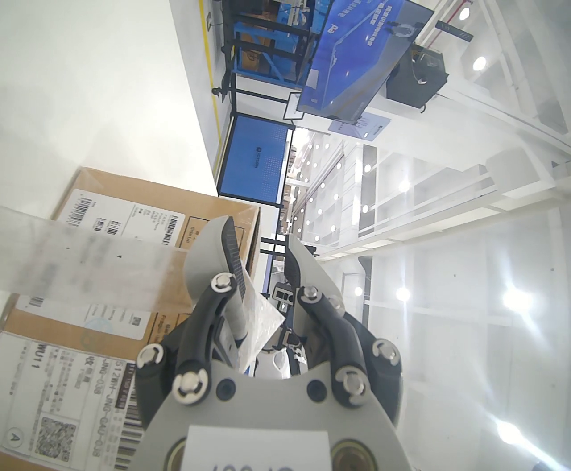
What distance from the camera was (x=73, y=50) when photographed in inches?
5.44

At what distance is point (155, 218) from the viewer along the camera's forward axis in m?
0.176

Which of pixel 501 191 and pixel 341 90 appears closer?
pixel 341 90

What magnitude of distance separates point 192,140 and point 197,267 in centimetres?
41.0

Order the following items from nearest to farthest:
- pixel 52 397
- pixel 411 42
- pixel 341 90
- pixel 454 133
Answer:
pixel 52 397, pixel 411 42, pixel 341 90, pixel 454 133

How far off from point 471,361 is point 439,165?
352.5 centimetres

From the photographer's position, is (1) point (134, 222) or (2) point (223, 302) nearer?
(2) point (223, 302)

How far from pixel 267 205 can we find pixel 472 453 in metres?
4.945

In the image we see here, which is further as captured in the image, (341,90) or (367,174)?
(367,174)

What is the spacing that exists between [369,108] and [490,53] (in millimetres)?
2318

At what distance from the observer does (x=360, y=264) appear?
217.51 inches

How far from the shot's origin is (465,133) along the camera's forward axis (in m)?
3.153

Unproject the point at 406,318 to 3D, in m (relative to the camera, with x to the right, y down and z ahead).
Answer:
(2.728, 1.605, 4.253)

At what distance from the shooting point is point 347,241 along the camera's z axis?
5509 millimetres

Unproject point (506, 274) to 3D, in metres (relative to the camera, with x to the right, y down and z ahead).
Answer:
(3.775, 0.565, 3.182)

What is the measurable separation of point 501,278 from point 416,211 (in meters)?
1.824

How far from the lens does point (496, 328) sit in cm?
309.4

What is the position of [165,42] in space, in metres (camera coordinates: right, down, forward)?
(-0.137, -0.251, 0.254)

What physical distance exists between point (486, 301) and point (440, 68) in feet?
11.827

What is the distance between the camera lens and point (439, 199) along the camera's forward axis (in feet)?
13.285

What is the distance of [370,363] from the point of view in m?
0.068

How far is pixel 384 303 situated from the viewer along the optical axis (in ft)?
15.474

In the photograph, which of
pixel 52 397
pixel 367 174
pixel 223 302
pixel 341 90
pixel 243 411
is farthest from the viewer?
pixel 367 174
